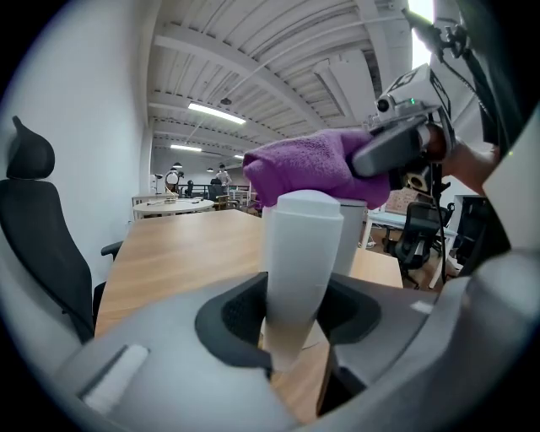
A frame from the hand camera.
The distance from the camera to the surface at [309, 288] is 0.080m.
The surface at [249, 289] is at a depth of 0.080m.
In this image, the depth of the surface at [277, 254] is roughly 0.080m.
The surface at [328, 212] appears at a camera distance of 0.072m.
distance from the surface at [313, 239] to the surface at [277, 254] is roughly 0.025m
